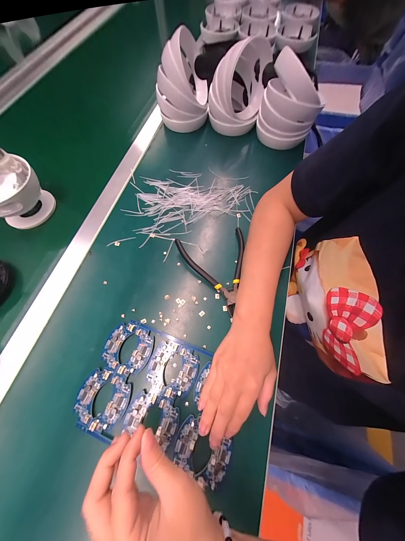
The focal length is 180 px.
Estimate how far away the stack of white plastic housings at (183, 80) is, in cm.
37.8
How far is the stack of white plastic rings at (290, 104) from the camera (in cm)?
37.5
